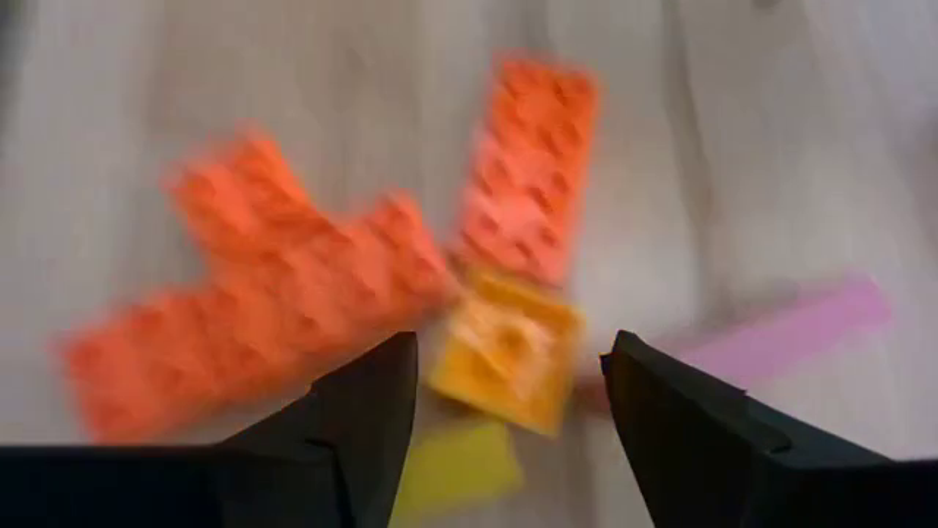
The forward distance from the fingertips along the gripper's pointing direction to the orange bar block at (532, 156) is 3.8 centimetres.
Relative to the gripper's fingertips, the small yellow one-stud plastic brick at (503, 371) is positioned 0.3 centimetres to the left, 0.8 centimetres down and 0.2 centimetres forward.
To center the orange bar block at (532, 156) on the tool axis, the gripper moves 0.7 centimetres to the right and 3.8 centimetres up.
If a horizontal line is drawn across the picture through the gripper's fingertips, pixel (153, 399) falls below it.
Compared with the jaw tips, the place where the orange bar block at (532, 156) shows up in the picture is higher.
